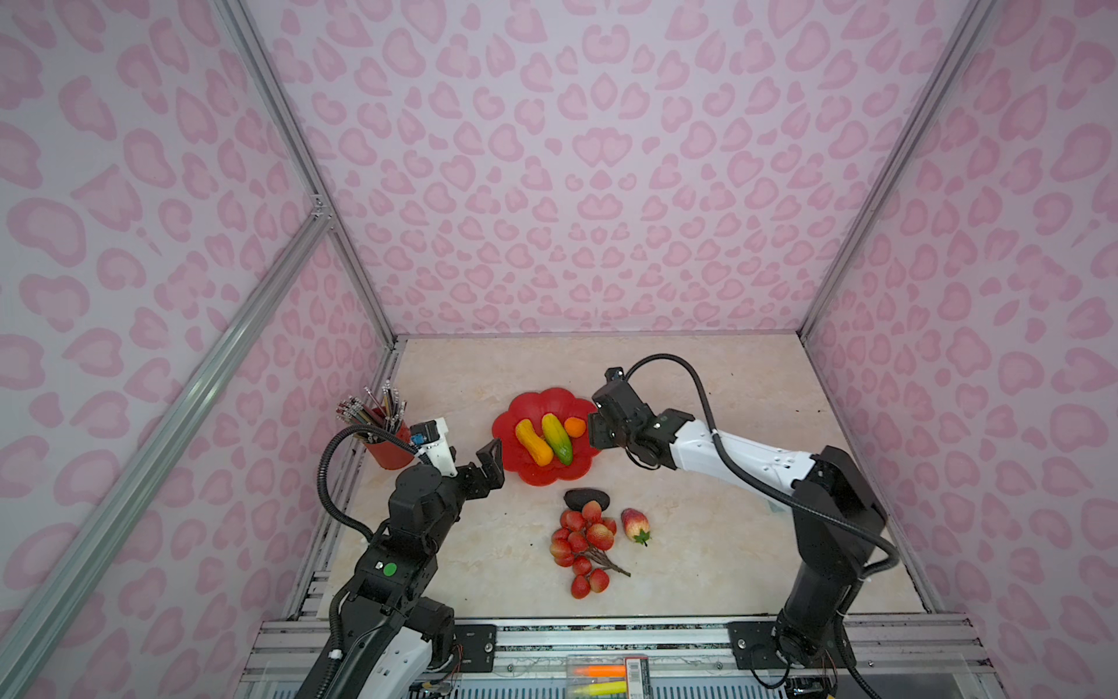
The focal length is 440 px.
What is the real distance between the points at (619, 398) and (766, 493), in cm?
27.0
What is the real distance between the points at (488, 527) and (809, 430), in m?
0.77
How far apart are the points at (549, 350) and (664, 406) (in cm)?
35.1
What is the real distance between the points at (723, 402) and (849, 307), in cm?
39.5
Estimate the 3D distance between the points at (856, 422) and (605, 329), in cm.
68.0
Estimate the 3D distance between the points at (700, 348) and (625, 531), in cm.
57.5
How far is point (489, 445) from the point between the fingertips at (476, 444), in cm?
7.7
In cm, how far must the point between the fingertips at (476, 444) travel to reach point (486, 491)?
11.1
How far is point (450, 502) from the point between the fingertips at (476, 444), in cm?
14.6
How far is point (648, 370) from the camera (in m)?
1.16
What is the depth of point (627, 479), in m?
0.96
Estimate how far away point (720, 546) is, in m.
0.86
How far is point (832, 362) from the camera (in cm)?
116.4
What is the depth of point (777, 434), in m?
1.03
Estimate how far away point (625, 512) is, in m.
0.89
